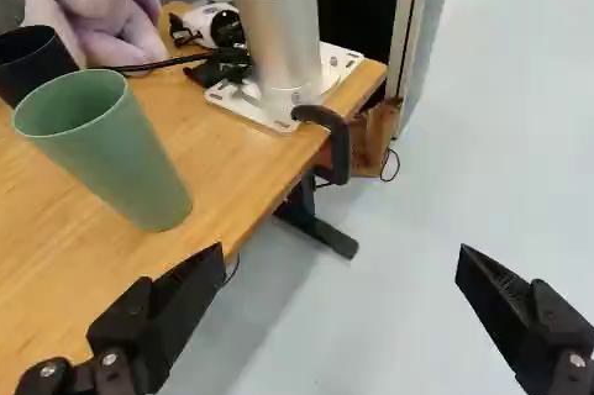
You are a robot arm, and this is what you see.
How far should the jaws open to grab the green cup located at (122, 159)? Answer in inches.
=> 3.3 inches
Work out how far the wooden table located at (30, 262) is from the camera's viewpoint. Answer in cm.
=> 33.3 centimetres
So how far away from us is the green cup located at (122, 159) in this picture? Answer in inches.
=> 10.3 inches
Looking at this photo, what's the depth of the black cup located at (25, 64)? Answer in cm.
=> 29.0 centimetres
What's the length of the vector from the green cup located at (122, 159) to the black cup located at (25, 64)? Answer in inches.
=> 6.3 inches
